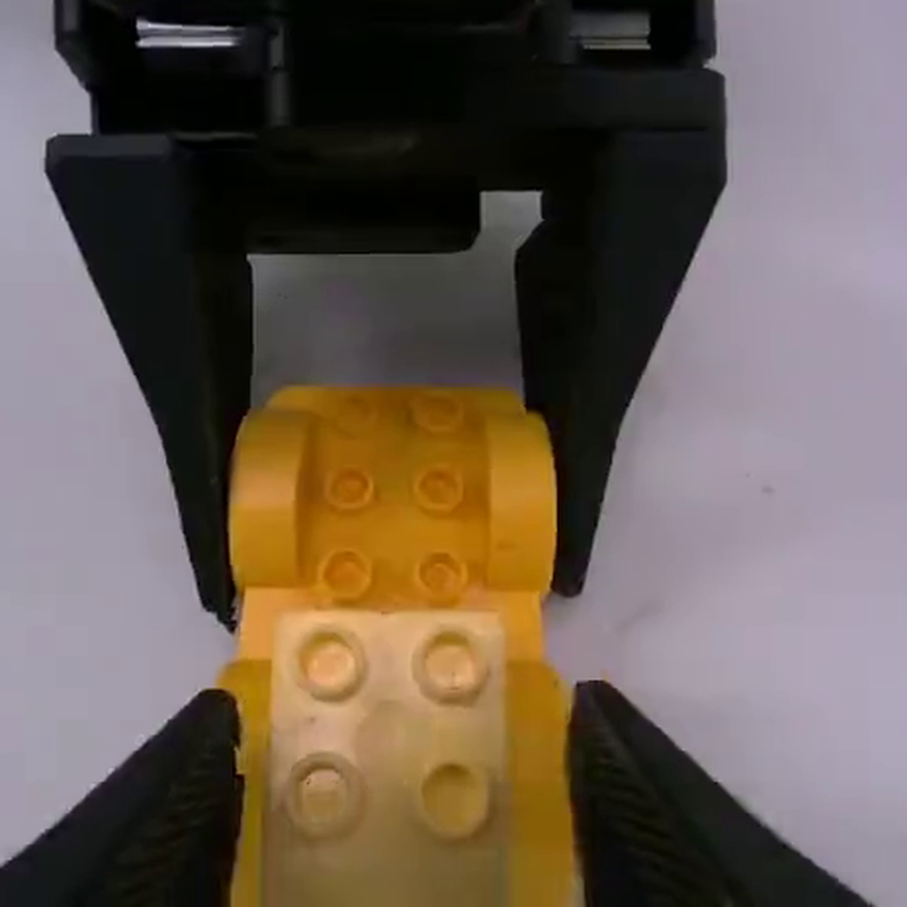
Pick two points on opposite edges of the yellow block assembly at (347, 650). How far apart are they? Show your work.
Real size ≈ 5.0 cm
Edges: (238, 656), (542, 641)
Size in pixels = √((542 − 238)² + (656 − 641)²) = 304 px
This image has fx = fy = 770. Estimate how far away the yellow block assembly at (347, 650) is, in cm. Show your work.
Depth = focal length × real size ÷ size in pixels = 770 × 5.0 ÷ 304 = 12.7 cm
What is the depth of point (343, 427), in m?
0.14
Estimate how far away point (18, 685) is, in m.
0.15
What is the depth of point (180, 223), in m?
0.11
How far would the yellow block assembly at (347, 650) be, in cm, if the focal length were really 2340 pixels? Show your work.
Depth = focal length × real size ÷ size in pixels = 2340 × 5.0 ÷ 304 = 38.5 cm
